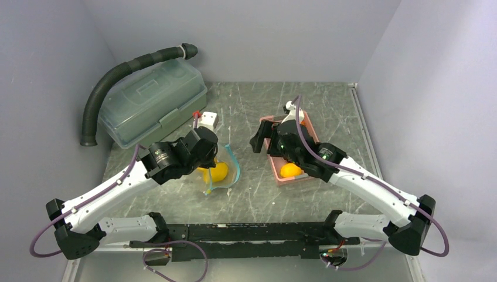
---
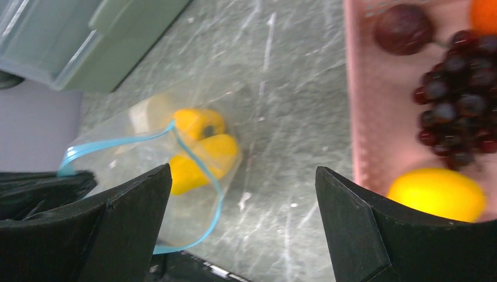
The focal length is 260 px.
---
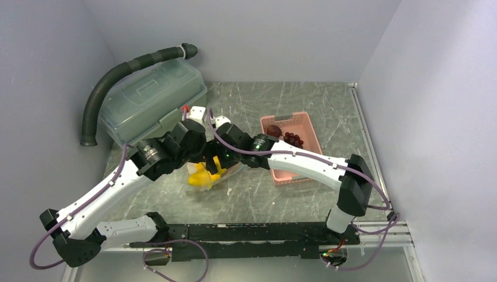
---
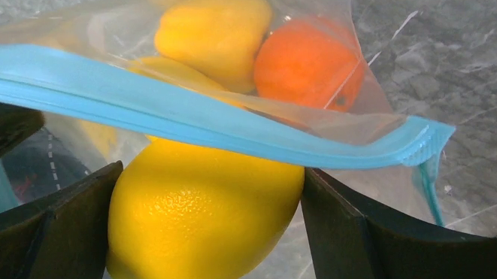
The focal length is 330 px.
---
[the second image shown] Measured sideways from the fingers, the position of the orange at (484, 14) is 23.3 cm to the right.
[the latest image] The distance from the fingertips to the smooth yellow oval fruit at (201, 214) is 4.5 cm.
